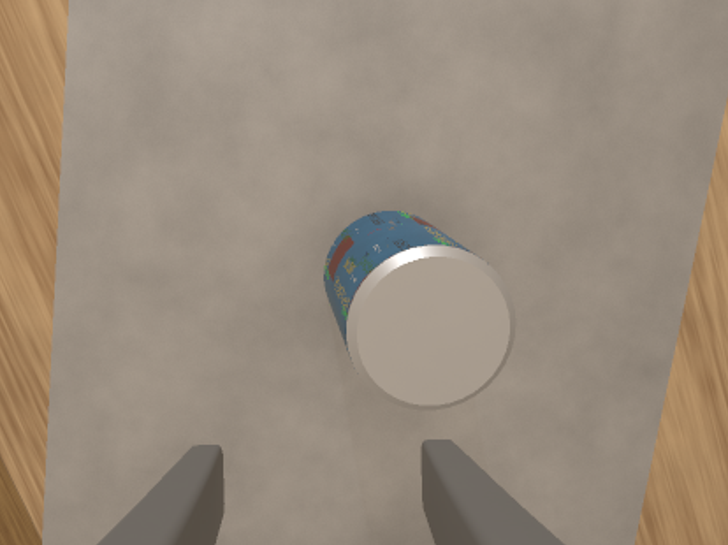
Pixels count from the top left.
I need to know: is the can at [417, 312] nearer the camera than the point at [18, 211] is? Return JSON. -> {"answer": true}
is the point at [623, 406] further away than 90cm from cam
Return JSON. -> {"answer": false}
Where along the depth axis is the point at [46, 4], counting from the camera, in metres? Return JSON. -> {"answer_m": 0.36}
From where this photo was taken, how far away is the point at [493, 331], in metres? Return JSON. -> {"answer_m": 0.31}
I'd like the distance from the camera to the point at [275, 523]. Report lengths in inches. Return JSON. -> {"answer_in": 17}
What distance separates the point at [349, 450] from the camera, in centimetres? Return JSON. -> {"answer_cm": 44}
